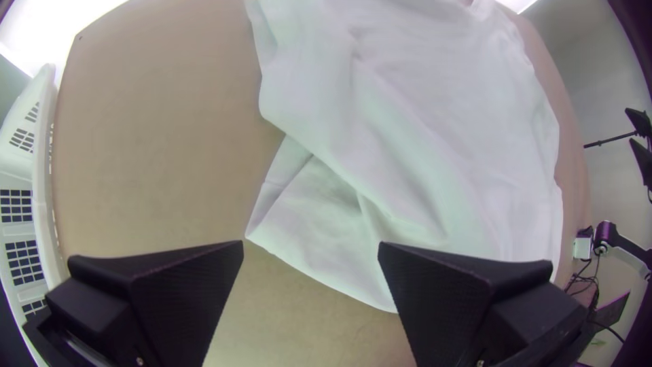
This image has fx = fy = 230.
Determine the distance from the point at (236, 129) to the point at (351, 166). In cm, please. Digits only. 10.1
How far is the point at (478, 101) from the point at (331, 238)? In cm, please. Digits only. 25.4
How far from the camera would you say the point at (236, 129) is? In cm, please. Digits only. 18.8
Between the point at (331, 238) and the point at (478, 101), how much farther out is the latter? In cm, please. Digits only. 3.8
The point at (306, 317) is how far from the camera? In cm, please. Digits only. 18.2
